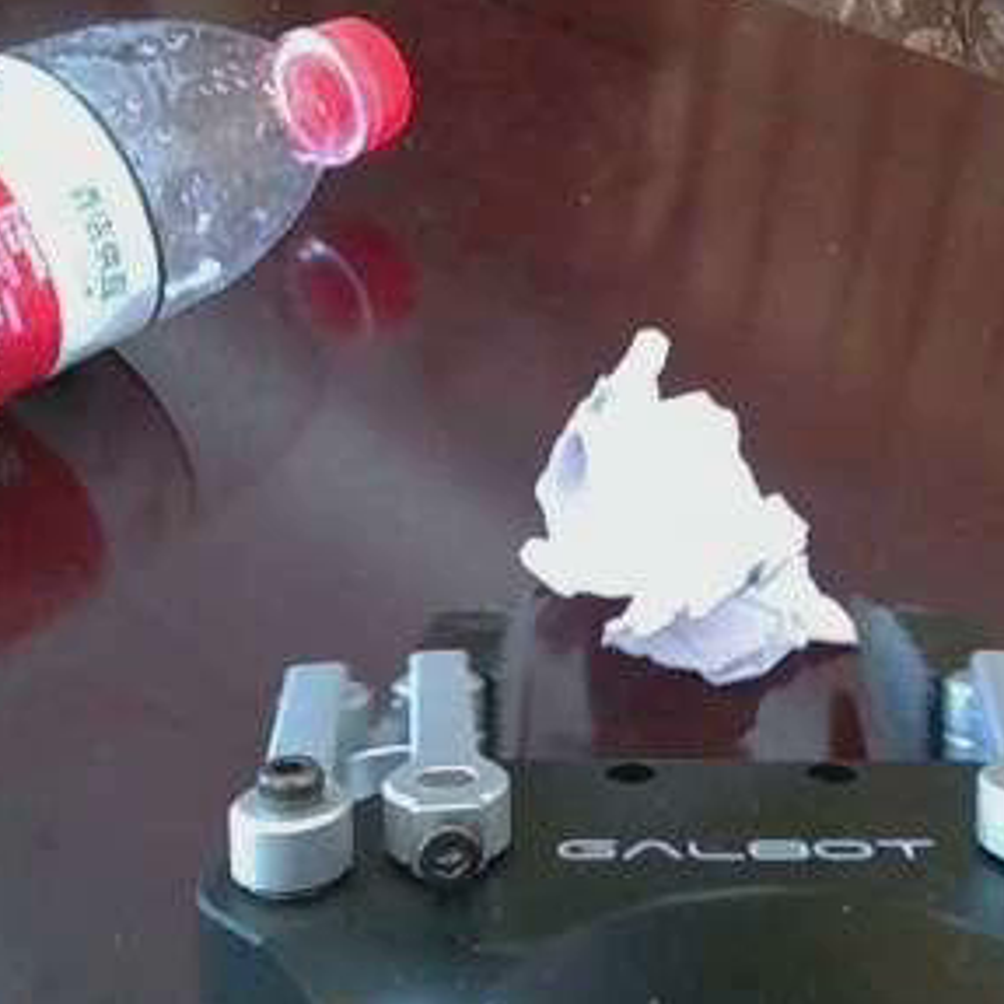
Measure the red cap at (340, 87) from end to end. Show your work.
True span ≈ 3.3 cm
Edges: (312, 24), (370, 152)
Span in the image = √((370 − 312)² + (152 − 24)²) = 141 px
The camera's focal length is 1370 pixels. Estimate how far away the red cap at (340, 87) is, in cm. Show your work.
Distance = focal length × true span ÷ span in the image = 1370 × 3.3 ÷ 141 = 32.1 cm
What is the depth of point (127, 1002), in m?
0.181
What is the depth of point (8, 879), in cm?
19.4
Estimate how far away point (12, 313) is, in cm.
24.4
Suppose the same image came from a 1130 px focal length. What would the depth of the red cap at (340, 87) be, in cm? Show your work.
Distance = focal length × true span ÷ span in the image = 1130 × 3.3 ÷ 141 = 26.4 cm
